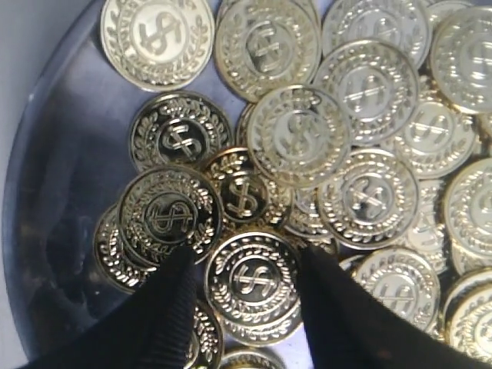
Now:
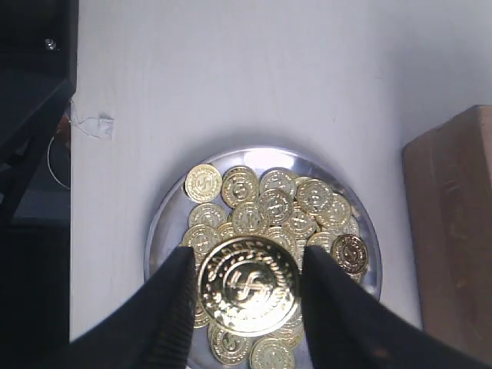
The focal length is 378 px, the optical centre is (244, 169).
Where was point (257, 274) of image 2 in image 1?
moved
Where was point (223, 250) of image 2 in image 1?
moved
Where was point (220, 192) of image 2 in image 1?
[212, 61]
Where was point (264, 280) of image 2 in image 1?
moved
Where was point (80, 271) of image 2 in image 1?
out of view
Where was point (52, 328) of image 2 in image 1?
out of view
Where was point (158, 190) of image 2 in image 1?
[35, 54]
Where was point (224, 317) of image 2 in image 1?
moved
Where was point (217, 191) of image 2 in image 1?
[202, 59]
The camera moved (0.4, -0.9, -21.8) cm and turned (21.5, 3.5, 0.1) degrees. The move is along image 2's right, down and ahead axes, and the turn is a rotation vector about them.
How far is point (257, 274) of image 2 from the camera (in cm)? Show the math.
Same point in image 1: it moved, so can't triangulate
Depth ≈ 12.4 cm
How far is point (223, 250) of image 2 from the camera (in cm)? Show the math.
Same point in image 1: it moved, so can't triangulate
Depth ≈ 12.4 cm
